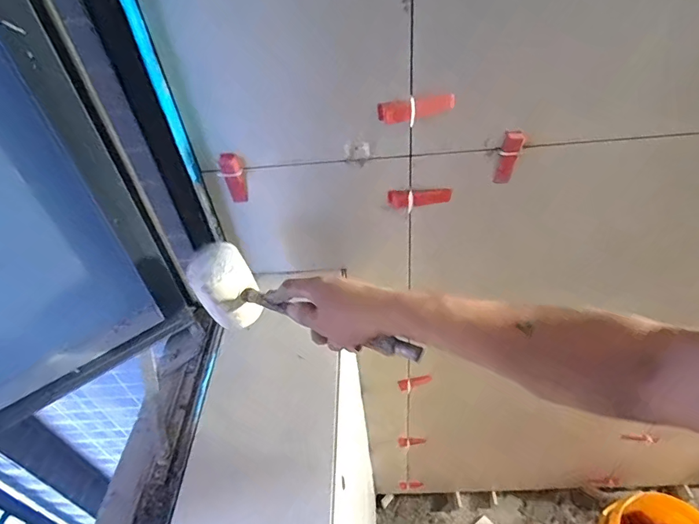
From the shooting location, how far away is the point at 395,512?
1.342 metres

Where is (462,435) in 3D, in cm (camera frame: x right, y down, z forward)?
(37.7, 58.1, 141.7)

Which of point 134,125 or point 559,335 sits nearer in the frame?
point 559,335

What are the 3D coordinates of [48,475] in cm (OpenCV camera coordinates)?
(-78.1, 55.3, 109.6)

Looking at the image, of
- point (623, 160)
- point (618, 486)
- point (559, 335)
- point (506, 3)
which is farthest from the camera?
point (618, 486)

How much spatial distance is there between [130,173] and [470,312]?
1.392 feet

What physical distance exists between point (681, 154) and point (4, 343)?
35.81 inches

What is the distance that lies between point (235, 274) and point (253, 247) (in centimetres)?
15.2

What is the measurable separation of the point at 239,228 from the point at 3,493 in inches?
40.03

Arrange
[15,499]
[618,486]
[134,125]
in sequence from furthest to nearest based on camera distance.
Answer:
[618,486]
[15,499]
[134,125]

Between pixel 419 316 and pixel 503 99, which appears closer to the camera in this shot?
pixel 419 316

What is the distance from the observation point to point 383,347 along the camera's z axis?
0.425 meters

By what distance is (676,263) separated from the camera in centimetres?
71.1

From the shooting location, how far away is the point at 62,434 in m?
1.102

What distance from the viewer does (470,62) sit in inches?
20.63

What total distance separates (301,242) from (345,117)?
214 millimetres

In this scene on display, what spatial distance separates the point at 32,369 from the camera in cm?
54.4

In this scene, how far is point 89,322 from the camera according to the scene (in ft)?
1.861

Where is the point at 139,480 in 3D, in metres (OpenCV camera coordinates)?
(-0.238, 0.249, 0.480)

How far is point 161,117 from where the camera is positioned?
48.5cm

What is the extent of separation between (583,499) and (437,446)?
472 millimetres

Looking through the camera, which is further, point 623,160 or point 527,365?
point 623,160

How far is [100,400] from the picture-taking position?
0.995 meters
